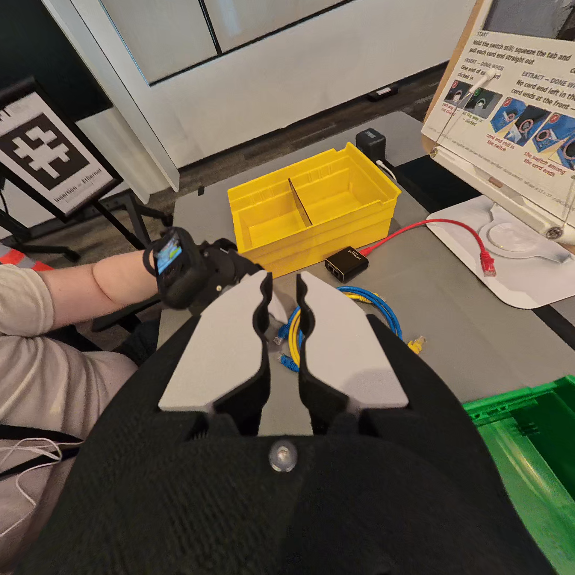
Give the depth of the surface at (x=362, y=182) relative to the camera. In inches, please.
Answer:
The camera is 19.4in from the surface at (x=362, y=182).
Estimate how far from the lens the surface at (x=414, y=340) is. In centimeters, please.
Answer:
It's roughly 34.2cm from the lens.
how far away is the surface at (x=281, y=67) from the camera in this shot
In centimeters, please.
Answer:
229.2cm, roughly.
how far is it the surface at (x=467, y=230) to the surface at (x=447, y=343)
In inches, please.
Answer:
Somewhere around 8.6in.
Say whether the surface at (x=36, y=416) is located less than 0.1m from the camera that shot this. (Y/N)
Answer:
N.
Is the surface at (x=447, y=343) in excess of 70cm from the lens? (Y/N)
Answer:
N.
